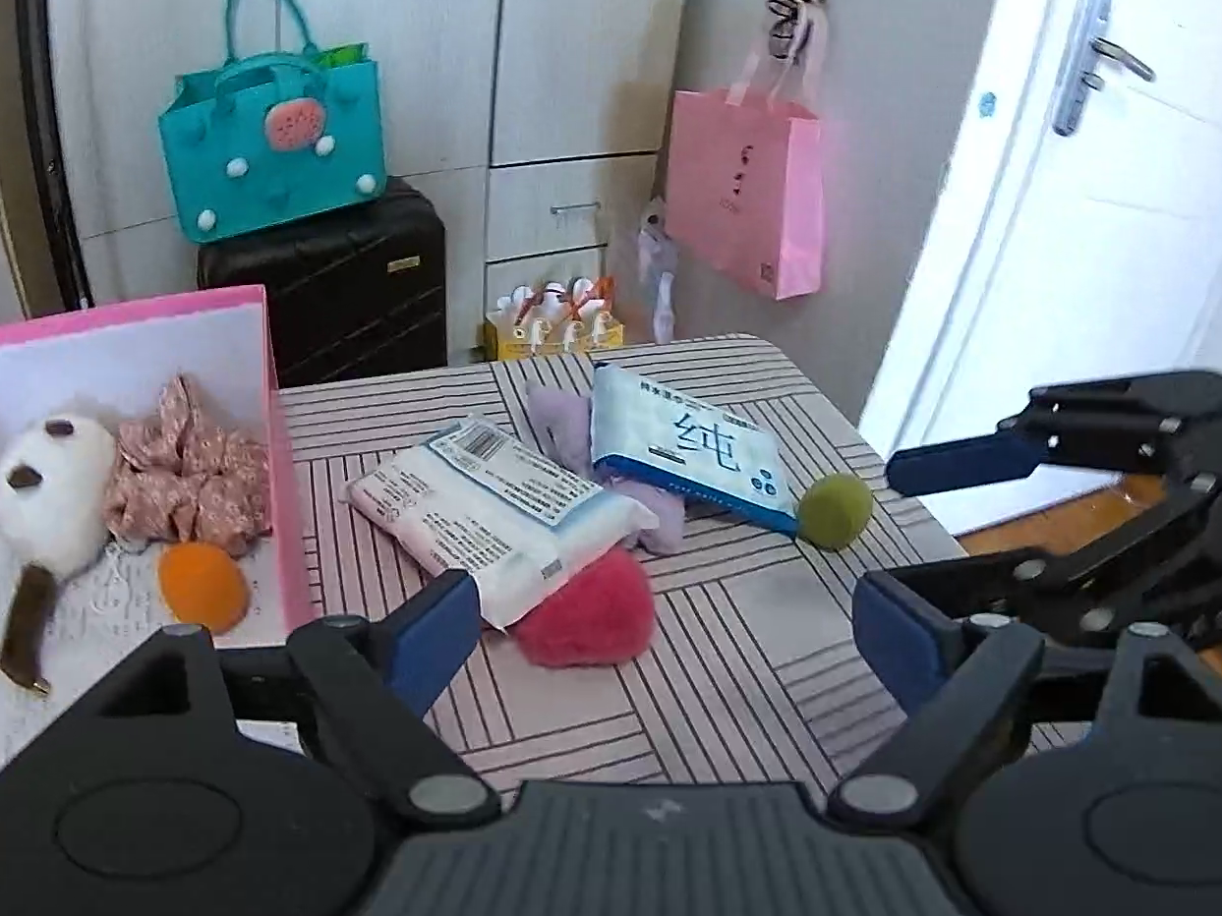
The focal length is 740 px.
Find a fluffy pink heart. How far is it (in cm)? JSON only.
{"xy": [588, 606], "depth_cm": 30.8}
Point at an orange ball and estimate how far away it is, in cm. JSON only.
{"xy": [203, 587], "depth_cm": 27.3}
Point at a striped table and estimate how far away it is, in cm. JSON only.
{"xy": [734, 670], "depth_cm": 33.2}
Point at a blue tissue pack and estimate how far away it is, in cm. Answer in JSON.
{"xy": [694, 443], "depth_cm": 40.2}
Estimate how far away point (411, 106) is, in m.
1.039
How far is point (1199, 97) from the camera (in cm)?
87.1
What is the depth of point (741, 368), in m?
0.543
